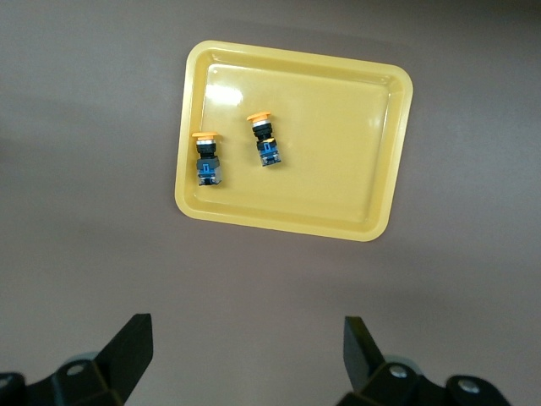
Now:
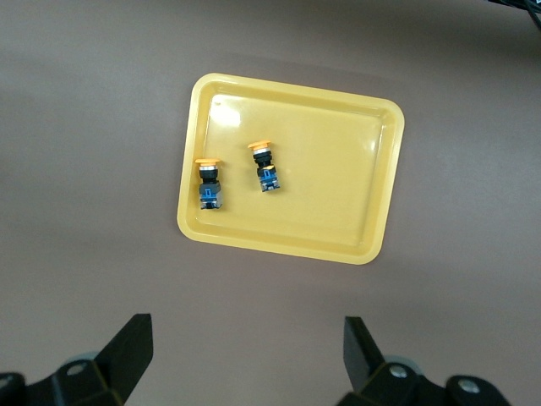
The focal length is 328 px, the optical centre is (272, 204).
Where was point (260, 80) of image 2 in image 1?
[259, 47]
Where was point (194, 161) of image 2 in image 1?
[191, 136]
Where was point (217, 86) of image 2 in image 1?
[213, 55]
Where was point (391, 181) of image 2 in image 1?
[399, 153]
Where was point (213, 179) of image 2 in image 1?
[211, 154]
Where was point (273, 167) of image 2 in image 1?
[273, 140]
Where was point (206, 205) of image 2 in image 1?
[205, 181]
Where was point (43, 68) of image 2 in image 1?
[31, 39]
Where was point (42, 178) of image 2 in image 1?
[36, 155]
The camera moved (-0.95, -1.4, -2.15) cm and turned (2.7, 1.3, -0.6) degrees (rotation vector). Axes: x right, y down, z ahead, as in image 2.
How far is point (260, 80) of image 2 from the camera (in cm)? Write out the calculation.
In image 1: (259, 47)
Lens distortion: small
With the camera's turn undone = (259, 47) rotated by (-2.7, -1.3, 0.6) degrees = (253, 65)
Disparity in y = 65 − 80 = -15 px
Pixels from centre = 65 − 204 = -139 px
Depth = (focal length × move down − pixels from centre × move ahead) / disparity = (328 × (-1.4) − (-139) × (-2.15)) / (-15) = (-459.2 − 298.85) / (-15) = -758.05 / (-15) = 50.5 cm
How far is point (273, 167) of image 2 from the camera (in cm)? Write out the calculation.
In image 1: (273, 140)
Lens distortion: small
With the camera's turn undone = (273, 140) rotated by (-2.7, -1.3, 0.6) degrees = (266, 156)
Disparity in y = 156 − 167 = -11 px
Pixels from centre = 156 − 204 = -48 px
Depth = (focal length × move down − pixels from centre × move ahead) / disparity = (328 × (-1.4) − (-48) × (-2.15)) / (-11) = (-459.2 − 103.2) / (-11) = -562.4 / (-11) = 51.1 cm
